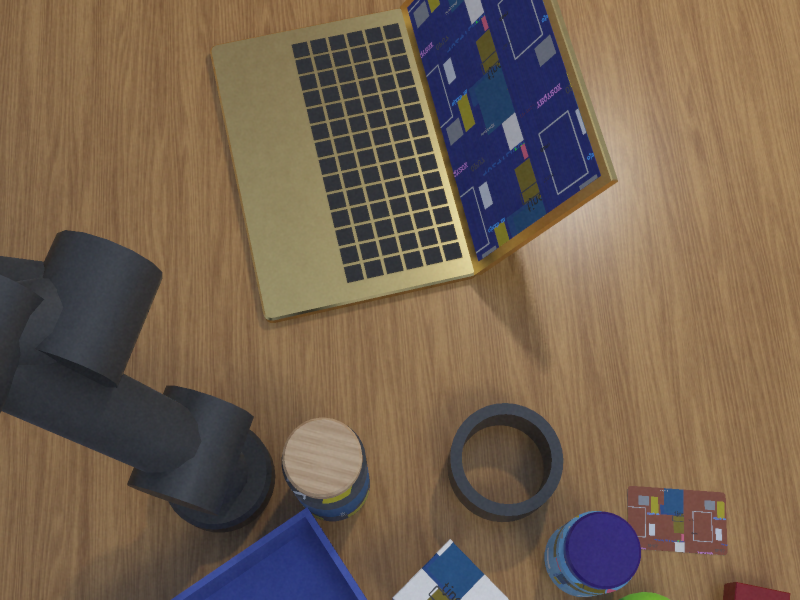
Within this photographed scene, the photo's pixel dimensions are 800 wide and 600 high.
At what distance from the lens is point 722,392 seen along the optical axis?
90.8cm

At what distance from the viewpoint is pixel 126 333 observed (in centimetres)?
61.2

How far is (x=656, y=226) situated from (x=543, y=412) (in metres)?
0.217

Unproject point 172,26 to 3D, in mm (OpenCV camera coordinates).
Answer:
(-235, -283, 1030)

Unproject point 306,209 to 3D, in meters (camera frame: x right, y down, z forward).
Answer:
(-0.089, -0.086, 0.951)

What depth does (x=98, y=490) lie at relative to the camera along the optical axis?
0.878 metres

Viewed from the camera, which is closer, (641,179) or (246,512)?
(246,512)

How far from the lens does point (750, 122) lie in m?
0.997

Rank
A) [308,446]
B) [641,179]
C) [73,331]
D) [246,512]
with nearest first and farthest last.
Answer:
[73,331], [308,446], [246,512], [641,179]

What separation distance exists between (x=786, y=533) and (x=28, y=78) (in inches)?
33.22

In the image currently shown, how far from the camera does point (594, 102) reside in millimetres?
1003

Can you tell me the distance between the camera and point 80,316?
591 mm

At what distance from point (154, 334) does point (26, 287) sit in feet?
1.159

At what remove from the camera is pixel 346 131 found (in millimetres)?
977

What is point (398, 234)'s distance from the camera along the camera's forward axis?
944mm

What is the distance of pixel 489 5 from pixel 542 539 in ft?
1.578

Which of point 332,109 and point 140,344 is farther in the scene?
point 332,109
